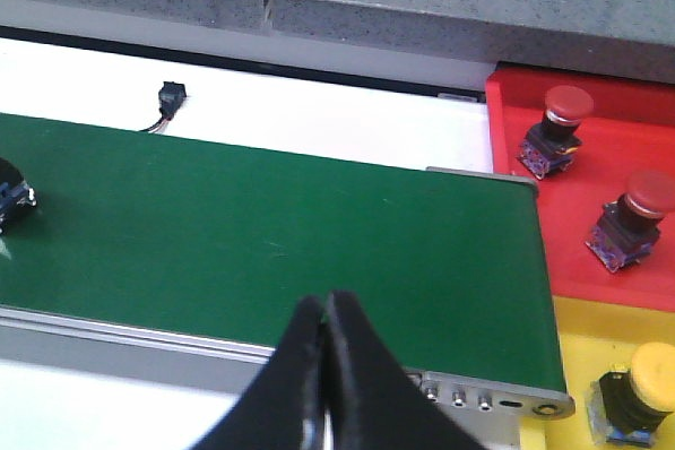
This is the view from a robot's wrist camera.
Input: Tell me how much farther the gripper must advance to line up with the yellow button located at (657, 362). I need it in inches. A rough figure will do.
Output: Something like 6 in.
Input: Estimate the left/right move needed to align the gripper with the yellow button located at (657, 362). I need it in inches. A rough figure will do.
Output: 7 in right, roughly.
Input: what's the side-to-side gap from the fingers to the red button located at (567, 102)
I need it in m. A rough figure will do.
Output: I'd say 0.19 m right.
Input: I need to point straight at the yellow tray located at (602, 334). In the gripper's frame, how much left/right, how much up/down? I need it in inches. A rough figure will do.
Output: Go 7 in right and 6 in down.
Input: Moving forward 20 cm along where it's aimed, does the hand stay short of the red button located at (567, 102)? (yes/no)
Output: yes
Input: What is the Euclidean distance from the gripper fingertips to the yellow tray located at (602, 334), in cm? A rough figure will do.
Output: Estimated at 34 cm.
